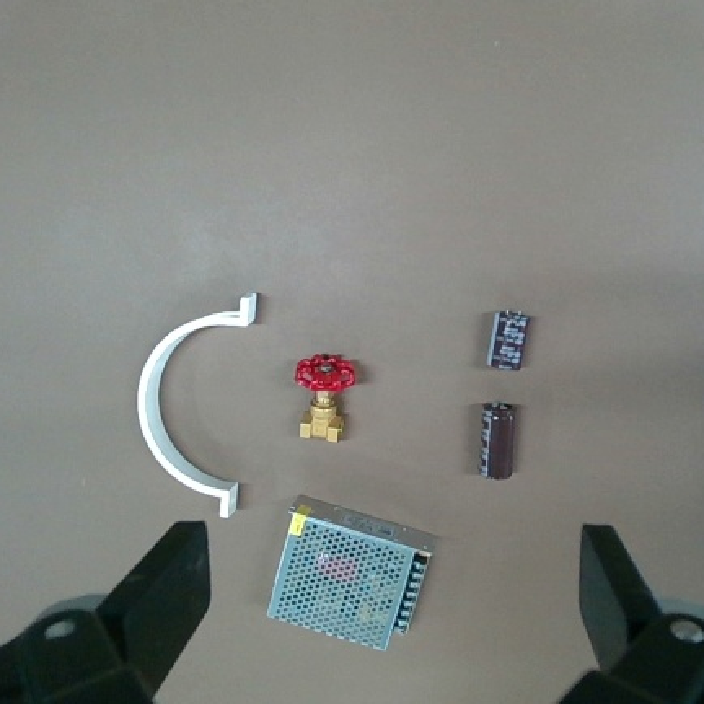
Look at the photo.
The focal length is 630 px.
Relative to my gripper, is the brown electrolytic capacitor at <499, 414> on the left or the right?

Right.

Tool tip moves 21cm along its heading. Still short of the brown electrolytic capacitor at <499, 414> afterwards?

Yes.

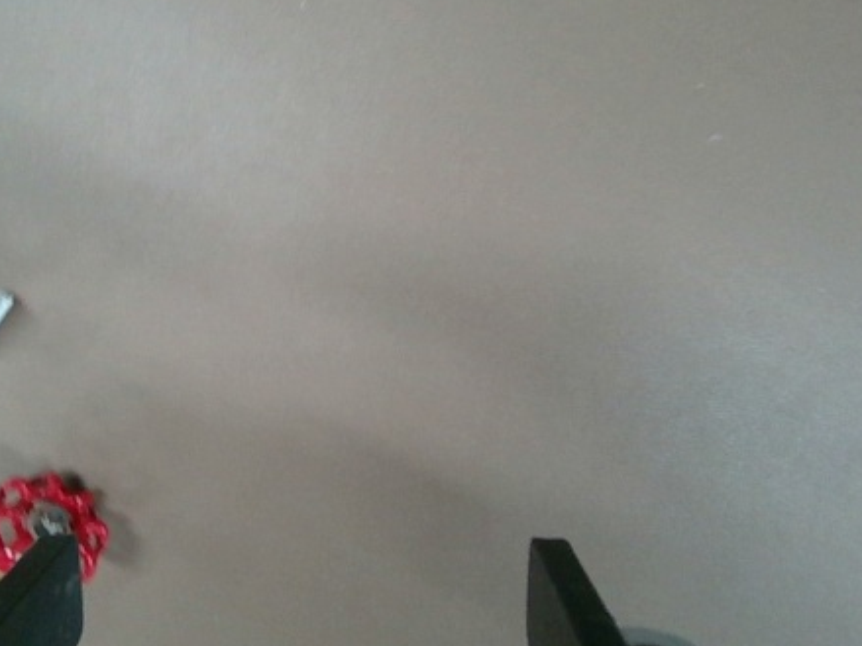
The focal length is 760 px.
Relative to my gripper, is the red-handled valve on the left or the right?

Left.

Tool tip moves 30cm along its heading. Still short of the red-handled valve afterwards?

No.

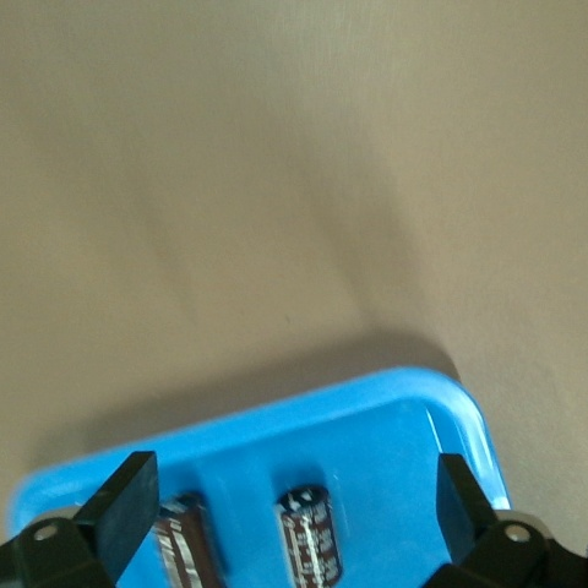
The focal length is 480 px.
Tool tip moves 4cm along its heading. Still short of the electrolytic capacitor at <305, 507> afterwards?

Yes.

